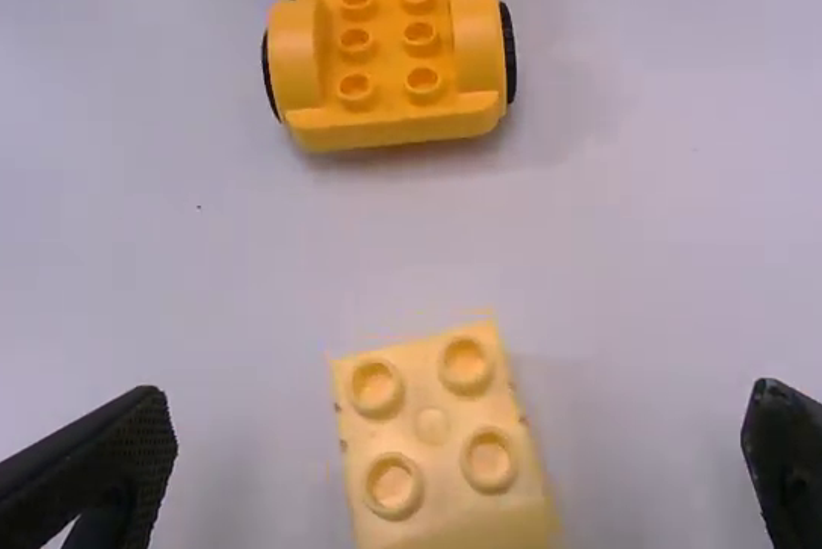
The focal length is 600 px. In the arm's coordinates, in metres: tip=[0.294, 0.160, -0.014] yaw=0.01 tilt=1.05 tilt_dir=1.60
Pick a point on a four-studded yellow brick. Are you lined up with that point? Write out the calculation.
Four-studded yellow brick: pixel (451, 519)
Where the gripper would land, going straight down: (457, 427)
Offset right in the picture ≈ -0.001 m
Offset up in the picture ≈ -0.014 m
Picture right, in the arm's axes = (cos(yaw), sin(yaw)) = (cos(0.01), sin(0.01)) = (1.000, 0.010)
Picture up, in the arm's axes = (-sin(yaw), cos(yaw)) = (-0.010, 1.000)
Move = offset right * picture right + offset up * picture up = -0.001 * (1.000, 0.010) + (-0.014) * (-0.010, 1.000) = (-0.001, -0.014) m
New position = tip + move = (0.294, 0.160) + (-0.001, -0.014) = (0.293, 0.146) m
Distance to move = sqrt((-0.001)^2 + (-0.014)^2) = 0.014 m
Lined up (within 0.02 m)? 0.014 < 0.02, so yes
